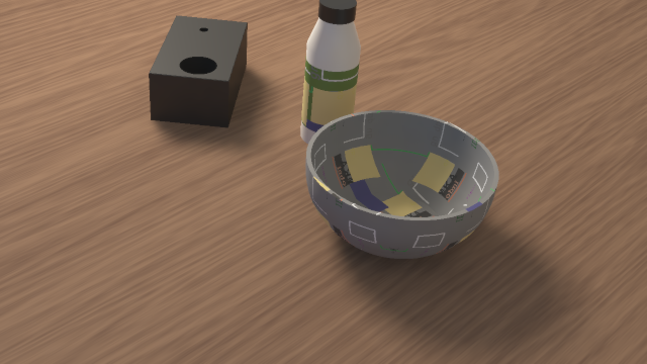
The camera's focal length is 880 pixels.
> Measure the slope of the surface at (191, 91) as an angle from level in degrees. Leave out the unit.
90
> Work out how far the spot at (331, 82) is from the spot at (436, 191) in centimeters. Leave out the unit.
12
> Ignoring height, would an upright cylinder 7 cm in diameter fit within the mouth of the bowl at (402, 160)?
Yep
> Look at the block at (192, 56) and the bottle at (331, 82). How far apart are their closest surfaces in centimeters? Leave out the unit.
6
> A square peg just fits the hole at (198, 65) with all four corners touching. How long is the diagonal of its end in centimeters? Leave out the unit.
3
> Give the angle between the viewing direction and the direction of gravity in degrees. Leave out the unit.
54
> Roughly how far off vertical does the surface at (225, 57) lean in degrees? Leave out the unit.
90
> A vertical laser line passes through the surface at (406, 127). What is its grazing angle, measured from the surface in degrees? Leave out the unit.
5
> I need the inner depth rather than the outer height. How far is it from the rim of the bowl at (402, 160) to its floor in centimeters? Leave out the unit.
6
